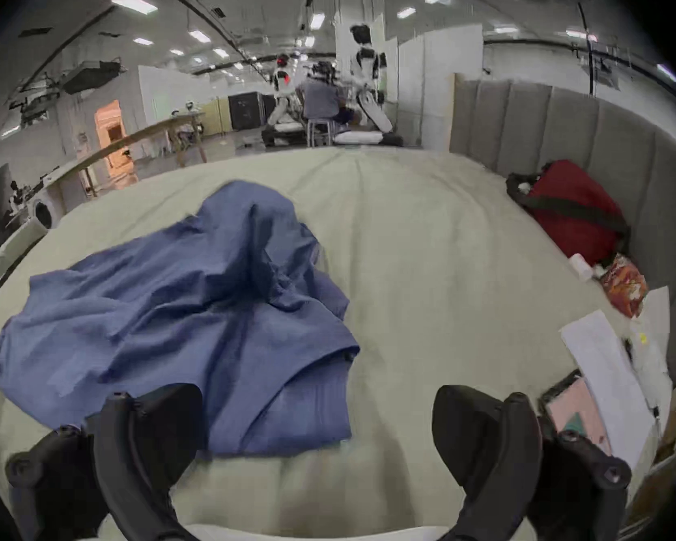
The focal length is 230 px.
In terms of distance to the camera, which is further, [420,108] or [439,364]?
[420,108]

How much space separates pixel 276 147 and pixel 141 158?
5.039m

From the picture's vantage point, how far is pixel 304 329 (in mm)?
169

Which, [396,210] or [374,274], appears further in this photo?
[396,210]

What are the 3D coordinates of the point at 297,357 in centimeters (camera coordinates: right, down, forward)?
(-2.8, 6.1, 15.3)

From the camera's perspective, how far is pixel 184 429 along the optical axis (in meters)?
0.064

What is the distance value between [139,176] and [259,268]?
18.875 feet

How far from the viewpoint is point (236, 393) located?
132mm

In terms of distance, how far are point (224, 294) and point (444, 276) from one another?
22.1 centimetres

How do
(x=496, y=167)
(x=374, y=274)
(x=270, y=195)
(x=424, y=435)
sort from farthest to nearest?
(x=496, y=167), (x=270, y=195), (x=374, y=274), (x=424, y=435)

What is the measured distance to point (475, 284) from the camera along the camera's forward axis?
0.734 ft

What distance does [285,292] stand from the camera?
0.194m

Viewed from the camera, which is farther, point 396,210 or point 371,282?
point 396,210

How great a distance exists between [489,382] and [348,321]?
12.7cm

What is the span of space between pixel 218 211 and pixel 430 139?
3.063 meters

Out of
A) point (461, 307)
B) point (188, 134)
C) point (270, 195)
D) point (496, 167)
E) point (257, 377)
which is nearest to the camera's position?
point (257, 377)

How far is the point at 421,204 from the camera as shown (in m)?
0.372

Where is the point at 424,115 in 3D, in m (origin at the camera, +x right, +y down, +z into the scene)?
(1.158, -2.019, 2.445)

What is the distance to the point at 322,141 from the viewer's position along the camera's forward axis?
2.857 metres

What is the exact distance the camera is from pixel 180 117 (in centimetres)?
118.2

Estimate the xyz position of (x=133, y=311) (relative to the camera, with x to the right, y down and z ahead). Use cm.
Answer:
(-19.8, 3.7, 16.2)

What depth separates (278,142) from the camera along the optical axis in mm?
3090

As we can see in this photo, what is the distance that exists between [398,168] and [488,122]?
1.359 ft
